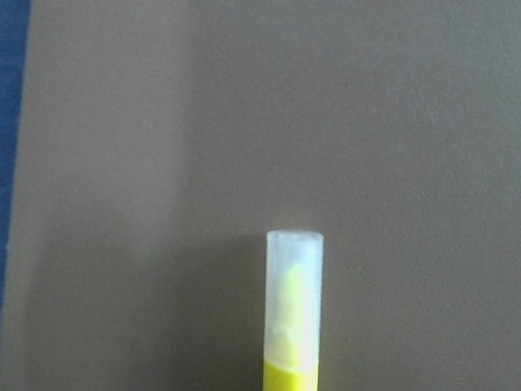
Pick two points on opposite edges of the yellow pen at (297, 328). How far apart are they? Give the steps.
Actual size ~ 1.5 cm
Endpoints: (265, 328), (318, 329)
Size in pixels = sqrt((318 - 265)**2 + (329 - 328)**2) = 53 px
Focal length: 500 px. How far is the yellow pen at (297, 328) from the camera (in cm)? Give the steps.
Distance from the camera = focal length * actual size / size in pixels = 500 * 1.5 / 53 = 14.2 cm
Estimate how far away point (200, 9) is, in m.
0.144
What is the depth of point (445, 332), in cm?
15.2
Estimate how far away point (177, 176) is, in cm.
14.8
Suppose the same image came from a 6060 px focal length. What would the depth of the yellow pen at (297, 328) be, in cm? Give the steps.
Distance from the camera = focal length * actual size / size in pixels = 6060 * 1.5 / 53 = 171.5 cm
